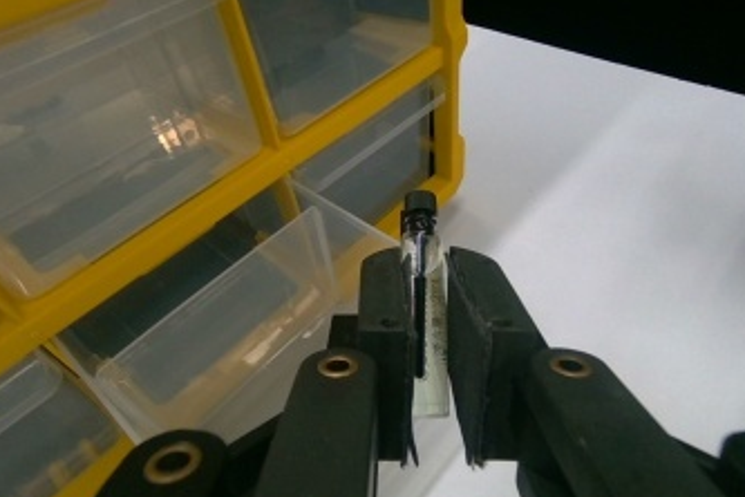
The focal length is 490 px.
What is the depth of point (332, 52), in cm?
22.8
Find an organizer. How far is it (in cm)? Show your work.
Pixel: (81, 117)
Endpoints: (34, 24), (110, 246)
Apparent size = sqrt((110 - 34)**2 + (246 - 24)**2) = 235 px
Real size ~ 8.1 cm
Depth = focal length * real size / apparent size = 490 * 8.1 / 235 = 16.9 cm
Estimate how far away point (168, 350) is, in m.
0.22
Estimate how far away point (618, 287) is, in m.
0.30
